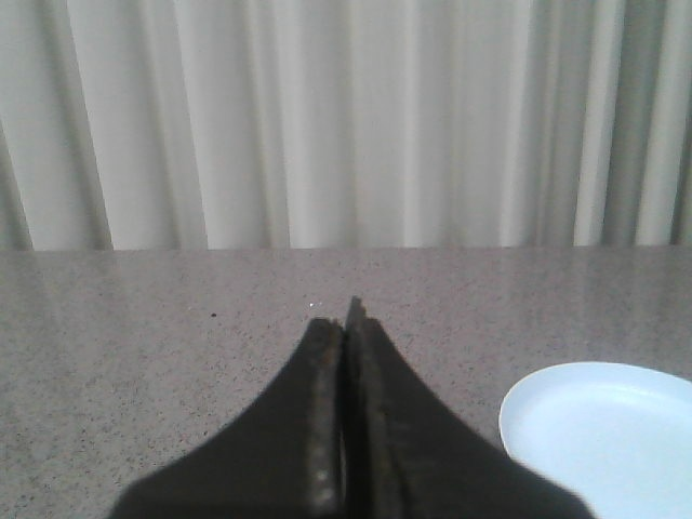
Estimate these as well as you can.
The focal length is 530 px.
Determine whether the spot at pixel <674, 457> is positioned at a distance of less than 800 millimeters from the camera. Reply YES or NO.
YES
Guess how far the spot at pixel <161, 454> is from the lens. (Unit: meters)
0.416 meters
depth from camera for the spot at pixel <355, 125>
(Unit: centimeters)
76.8 centimeters
